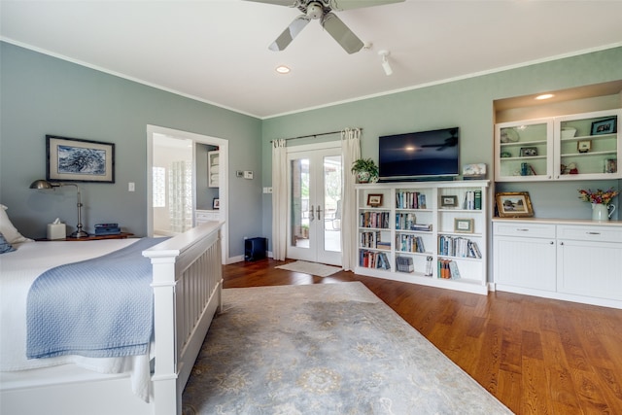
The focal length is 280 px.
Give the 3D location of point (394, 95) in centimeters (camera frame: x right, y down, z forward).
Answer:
(126, -169, 427)

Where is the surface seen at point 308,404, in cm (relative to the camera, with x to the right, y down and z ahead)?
(-1, 113, 161)

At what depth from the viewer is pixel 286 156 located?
5.31m

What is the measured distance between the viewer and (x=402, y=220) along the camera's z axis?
4.08 m

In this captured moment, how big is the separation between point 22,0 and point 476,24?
3.82 metres

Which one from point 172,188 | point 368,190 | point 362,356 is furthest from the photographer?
point 172,188

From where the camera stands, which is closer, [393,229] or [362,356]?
[362,356]

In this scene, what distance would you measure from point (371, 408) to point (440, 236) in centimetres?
274

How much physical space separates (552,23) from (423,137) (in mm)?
1654

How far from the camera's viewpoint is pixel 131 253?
1.90 meters

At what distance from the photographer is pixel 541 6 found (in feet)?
7.64

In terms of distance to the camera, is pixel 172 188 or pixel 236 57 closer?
pixel 236 57

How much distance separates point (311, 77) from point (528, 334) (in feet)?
11.9

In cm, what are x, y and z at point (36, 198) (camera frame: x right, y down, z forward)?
(-294, -9, 303)

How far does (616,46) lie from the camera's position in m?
2.95

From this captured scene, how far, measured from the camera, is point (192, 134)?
4438 millimetres

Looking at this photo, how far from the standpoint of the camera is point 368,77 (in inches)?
148

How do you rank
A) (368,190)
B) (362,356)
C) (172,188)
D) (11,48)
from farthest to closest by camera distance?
(172,188), (368,190), (11,48), (362,356)

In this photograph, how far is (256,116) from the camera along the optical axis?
546 cm

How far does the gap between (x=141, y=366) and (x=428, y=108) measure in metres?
4.22

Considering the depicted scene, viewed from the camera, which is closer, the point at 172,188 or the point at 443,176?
the point at 443,176

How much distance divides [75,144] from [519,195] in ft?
18.1

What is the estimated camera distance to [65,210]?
321 centimetres
